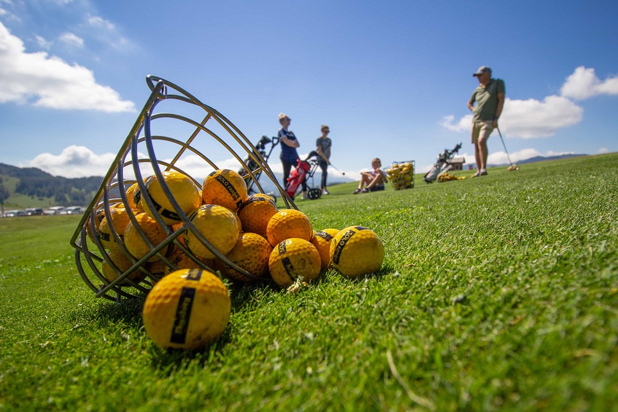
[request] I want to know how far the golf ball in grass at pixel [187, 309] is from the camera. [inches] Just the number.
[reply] 6.8
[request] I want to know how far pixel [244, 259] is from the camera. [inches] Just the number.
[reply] 8.5
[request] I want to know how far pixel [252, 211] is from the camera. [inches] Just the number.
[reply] 9.5
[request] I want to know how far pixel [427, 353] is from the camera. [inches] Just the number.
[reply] 6.1
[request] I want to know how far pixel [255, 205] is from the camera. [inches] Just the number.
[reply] 9.6
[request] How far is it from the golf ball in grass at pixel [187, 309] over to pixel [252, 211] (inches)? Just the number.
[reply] 3.3
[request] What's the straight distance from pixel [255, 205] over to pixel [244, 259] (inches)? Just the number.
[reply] 1.6
